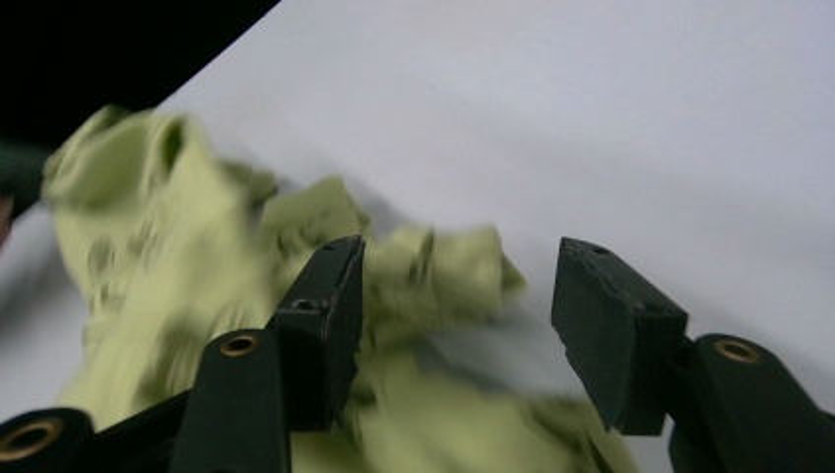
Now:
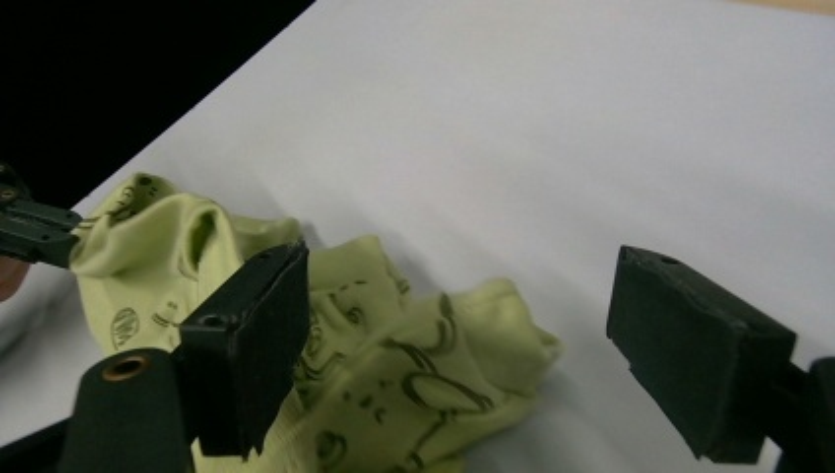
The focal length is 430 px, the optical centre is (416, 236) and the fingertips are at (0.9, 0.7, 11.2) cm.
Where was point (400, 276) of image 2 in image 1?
[361, 212]
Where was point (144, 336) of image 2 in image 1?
[120, 264]
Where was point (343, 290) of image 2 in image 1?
[310, 225]
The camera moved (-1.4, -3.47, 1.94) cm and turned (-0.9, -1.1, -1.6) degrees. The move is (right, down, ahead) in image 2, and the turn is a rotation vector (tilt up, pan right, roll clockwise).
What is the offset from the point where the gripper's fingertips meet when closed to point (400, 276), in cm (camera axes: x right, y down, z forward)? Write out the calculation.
In image 1: (361, 212)
Lens distortion: small
Without the rotation = (361, 212) rotated by (0.9, 1.1, 1.6) degrees = (370, 204)
Parallax in y = 204 − 276 = -72 px
Pixels from centre = 204 − 236 = -32 px
Depth = (focal length × move down − pixels from centre × move ahead) ÷ parallax = (430 × (-3.47) − (-32) × 1.94) ÷ (-72) = (-1492.1 − (-62.08)) ÷ (-72) = -1430.02 ÷ (-72) = 19.9 cm
Right of the camera = (x − centre x) × depth ÷ focal length = (400 − 416) × 19.9 ÷ 430 = -0.7 cm
Down from the camera = (y − centre y) × depth ÷ focal length = (276 − 236) × 19.9 ÷ 430 = 1.9 cm
Offset = (right, down, depth) − fingertips = (-0.7, 1.9, 19.9) − (0.9, 0.7, 11.2) = (-1.6, 1.2, 8.7) cm
Between the fingers? no
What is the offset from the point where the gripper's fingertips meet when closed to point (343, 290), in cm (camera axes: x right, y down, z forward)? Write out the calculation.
In image 1: (310, 225)
Lens distortion: small
Without the rotation = (310, 225) rotated by (0.9, 1.1, 1.6) degrees = (319, 215)
Parallax in y = 215 − 290 = -75 px
Pixels from centre = 215 − 236 = -21 px
Depth = (focal length × move down − pixels from centre × move ahead) ÷ parallax = (430 × (-3.47) − (-21) × 1.94) ÷ (-75) = (-1492.1 − (-40.74)) ÷ (-75) = -1451.36 ÷ (-75) = 19.4 cm
Right of the camera = (x − centre x) × depth ÷ focal length = (343 − 416) × 19.4 ÷ 430 = -3.3 cm
Down from the camera = (y − centre y) × depth ÷ focal length = (290 − 236) × 19.4 ÷ 430 = 2.4 cm
Offset = (right, down, depth) − fingertips = (-3.3, 2.4, 19.4) − (0.9, 0.7, 11.2) = (-4.2, 1.7, 8.2) cm
Between the fingers? no
